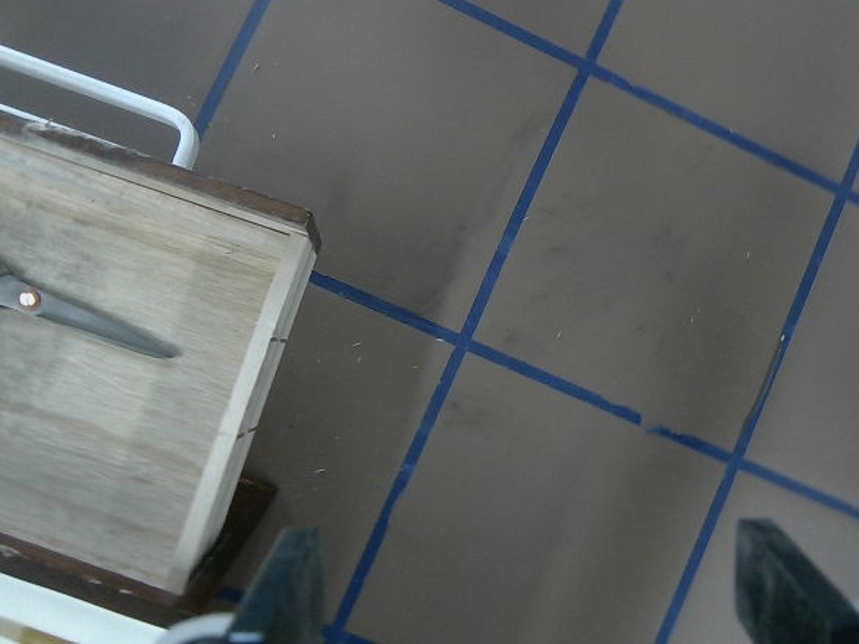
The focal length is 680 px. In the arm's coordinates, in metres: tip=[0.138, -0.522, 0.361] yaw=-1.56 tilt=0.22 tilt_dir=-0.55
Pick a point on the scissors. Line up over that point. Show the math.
Scissors: at (24, 298)
Spot straight below the gripper: (440, 408)
Gap right in the image ≈ -0.229 m
Gap up in the image ≈ 0.077 m
Image right, in the arm's axes = (cos(yaw), sin(yaw)) = (cos(-1.56), sin(-1.56)) = (0.011, -1.000)
Image up, in the arm's axes = (-sin(yaw), cos(yaw)) = (1.000, 0.011)
Move = gap right × image right + gap up × image up = -0.229 × (0.011, -1.000) + 0.077 × (1.000, 0.011) = (0.074, 0.230) m
Target = tip + move = (0.138, -0.522) + (0.074, 0.230) = (0.212, -0.292) m
Distance to move = √(0.074² + 0.230²) = 0.242 m
Lined up before the move (within 0.02 m)? 0.242 ≥ 0.02, so no
